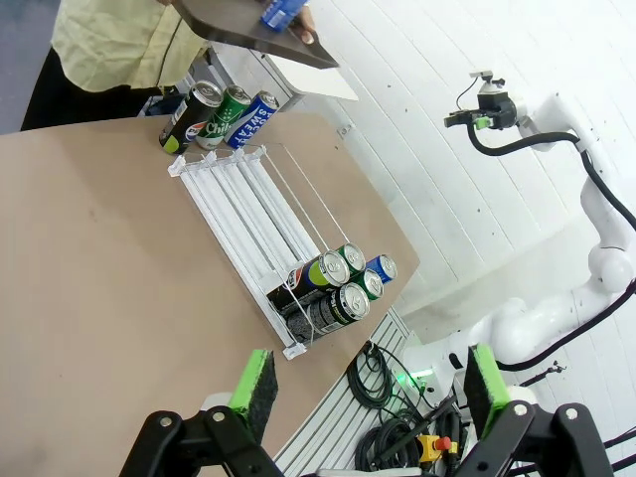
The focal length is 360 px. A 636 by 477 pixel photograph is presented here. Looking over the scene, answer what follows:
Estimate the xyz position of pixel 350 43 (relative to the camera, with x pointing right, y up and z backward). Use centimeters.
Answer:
(20.3, 123.7, -198.9)

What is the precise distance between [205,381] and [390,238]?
73.3cm

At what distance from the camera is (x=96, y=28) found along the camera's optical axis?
486 millimetres

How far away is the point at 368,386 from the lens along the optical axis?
2.874 ft

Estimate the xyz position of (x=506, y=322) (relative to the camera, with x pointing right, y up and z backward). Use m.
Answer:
(0.480, -0.201, -0.816)

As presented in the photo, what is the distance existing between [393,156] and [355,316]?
1733 mm

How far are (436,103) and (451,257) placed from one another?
0.896 meters

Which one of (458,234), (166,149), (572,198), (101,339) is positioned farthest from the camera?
(458,234)

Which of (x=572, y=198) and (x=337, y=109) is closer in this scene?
(x=572, y=198)

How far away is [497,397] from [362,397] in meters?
0.809

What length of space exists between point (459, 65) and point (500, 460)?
6.941 ft

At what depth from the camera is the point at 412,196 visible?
6.763ft

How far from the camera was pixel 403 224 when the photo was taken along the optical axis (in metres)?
2.137

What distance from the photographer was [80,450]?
0.280 meters

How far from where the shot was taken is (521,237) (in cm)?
178.4

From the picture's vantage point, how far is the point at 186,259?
1.682ft

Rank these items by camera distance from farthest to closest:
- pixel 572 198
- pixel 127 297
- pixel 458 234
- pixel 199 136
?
pixel 458 234 → pixel 572 198 → pixel 199 136 → pixel 127 297

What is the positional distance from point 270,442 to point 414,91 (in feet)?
6.408

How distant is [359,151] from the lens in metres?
2.172

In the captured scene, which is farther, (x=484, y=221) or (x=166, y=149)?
(x=484, y=221)

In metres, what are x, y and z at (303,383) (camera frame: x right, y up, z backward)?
(-0.022, -0.228, -0.559)

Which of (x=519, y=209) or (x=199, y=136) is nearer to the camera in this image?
(x=199, y=136)

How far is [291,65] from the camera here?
1.249 meters
